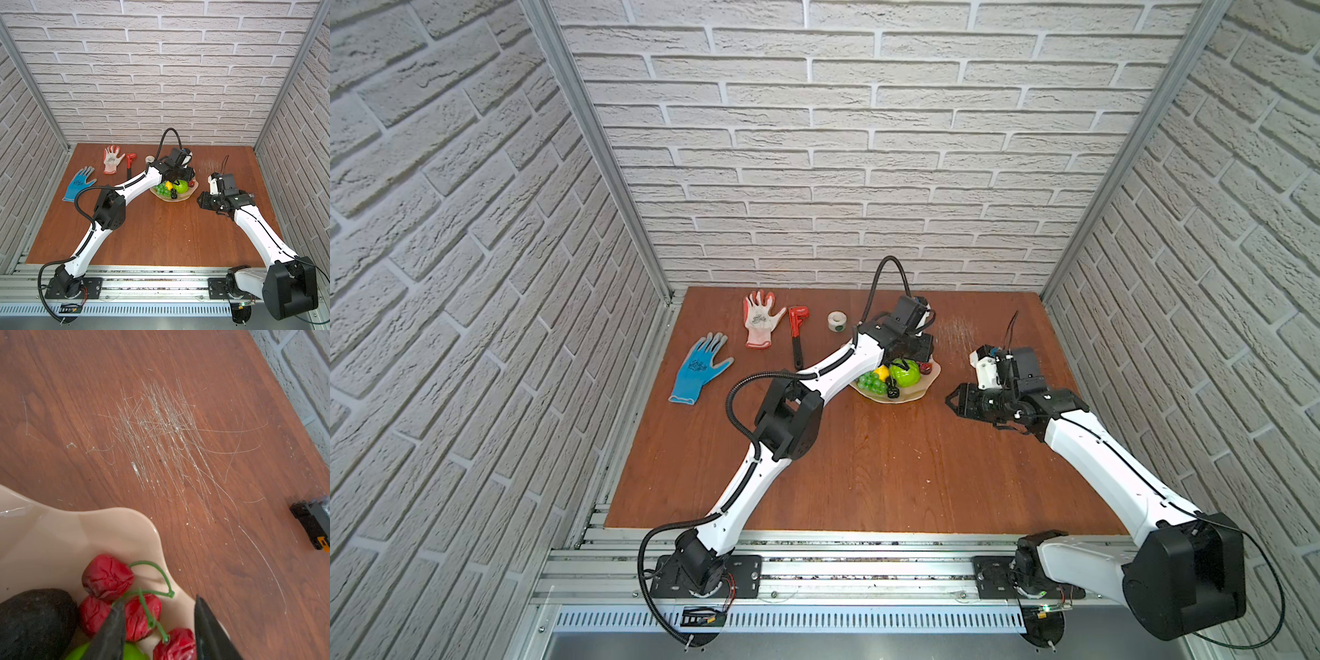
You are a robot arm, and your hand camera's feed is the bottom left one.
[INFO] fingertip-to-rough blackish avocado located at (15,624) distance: 81 mm.
